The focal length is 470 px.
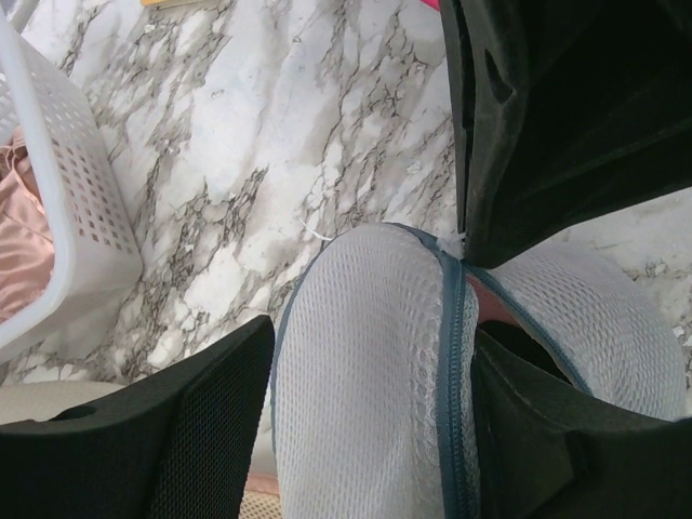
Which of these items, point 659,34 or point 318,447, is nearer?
point 659,34

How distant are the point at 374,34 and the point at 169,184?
0.673 ft

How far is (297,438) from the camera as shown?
157 mm

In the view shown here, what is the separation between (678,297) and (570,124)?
0.736 ft

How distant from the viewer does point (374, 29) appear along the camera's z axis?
13.58 inches

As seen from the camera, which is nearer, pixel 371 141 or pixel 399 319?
pixel 399 319

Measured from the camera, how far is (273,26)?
1.242ft

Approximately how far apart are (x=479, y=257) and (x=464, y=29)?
6.4 centimetres

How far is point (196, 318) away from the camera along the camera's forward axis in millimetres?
378

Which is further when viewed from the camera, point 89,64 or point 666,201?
point 89,64

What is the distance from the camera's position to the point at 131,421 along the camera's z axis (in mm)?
69

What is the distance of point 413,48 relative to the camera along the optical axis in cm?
33.2

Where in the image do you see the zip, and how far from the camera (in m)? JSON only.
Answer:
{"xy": [449, 357], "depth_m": 0.116}

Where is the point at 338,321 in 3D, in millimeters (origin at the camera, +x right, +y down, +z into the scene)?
(-2, 22, 163)

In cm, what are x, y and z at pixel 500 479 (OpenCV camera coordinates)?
(2.7, 3.9, 8.1)

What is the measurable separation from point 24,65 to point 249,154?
0.15 m

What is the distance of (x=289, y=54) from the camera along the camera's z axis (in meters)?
0.37

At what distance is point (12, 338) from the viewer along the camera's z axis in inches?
11.86
